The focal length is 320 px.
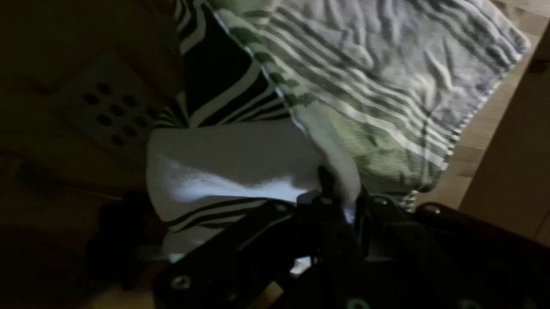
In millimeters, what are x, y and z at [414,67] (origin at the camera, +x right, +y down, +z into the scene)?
(169, -108, 388)

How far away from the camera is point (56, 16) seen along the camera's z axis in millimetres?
308

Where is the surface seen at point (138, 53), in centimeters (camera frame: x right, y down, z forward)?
(-14.6, -10.8, 33.3)

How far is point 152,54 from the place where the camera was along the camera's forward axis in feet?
1.10

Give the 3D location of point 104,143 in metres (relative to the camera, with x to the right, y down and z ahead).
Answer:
(-0.194, -0.014, 0.355)

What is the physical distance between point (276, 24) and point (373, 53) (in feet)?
0.40

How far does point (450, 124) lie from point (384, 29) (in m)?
0.17

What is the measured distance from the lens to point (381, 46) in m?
0.37

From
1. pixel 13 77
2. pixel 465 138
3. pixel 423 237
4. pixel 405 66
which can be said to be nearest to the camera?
pixel 423 237

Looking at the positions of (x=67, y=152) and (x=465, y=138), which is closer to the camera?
(x=67, y=152)

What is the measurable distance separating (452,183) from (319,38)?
0.31m

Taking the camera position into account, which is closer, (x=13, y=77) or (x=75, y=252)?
(x=13, y=77)

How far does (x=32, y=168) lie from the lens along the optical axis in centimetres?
35.4

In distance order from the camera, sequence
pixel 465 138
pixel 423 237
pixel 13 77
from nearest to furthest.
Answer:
pixel 423 237
pixel 13 77
pixel 465 138

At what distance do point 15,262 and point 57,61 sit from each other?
0.860 ft

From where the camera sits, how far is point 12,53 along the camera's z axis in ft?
1.03

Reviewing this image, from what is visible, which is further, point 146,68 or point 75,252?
point 75,252

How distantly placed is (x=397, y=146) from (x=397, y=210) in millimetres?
318

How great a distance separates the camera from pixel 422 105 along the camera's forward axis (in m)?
0.41

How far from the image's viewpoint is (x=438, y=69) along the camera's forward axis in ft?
1.30

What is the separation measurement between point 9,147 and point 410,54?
466 millimetres

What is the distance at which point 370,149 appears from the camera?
1.333ft

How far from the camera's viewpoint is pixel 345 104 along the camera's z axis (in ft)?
1.24
